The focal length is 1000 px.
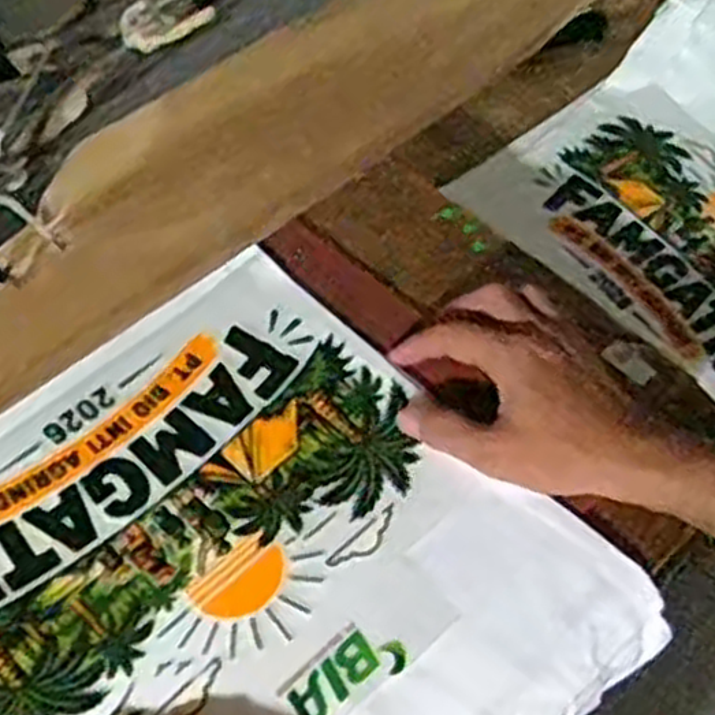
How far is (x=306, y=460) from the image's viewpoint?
0.546m

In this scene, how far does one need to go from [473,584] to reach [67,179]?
326mm

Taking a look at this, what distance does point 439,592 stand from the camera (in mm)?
500

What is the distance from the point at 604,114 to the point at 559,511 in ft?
1.640

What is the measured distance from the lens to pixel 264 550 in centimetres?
51.5

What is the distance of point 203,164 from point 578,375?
289mm

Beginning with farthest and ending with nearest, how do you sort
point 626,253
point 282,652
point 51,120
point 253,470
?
point 626,253, point 253,470, point 282,652, point 51,120

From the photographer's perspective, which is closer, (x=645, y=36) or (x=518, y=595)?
(x=518, y=595)

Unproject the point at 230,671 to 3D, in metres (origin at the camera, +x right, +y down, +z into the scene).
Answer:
(-0.060, 0.153, 0.481)

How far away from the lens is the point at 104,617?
50.3 centimetres

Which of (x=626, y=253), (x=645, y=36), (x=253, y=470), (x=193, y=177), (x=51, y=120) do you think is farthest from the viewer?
(x=645, y=36)

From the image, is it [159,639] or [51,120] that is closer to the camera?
[51,120]

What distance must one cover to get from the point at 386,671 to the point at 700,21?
2.261 ft

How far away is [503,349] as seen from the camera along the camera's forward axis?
0.520 metres

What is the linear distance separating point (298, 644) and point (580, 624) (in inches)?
5.58

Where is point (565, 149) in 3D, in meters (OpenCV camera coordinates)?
(0.186, -0.182, 0.878)

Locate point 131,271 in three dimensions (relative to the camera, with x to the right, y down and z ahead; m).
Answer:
(-0.057, -0.022, 0.265)

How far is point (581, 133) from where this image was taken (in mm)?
886

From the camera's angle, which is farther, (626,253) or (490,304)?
(626,253)

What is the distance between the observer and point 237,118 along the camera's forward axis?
263mm

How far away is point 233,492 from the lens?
0.537 m

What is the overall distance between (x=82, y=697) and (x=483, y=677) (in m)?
0.193

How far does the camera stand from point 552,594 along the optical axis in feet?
1.626
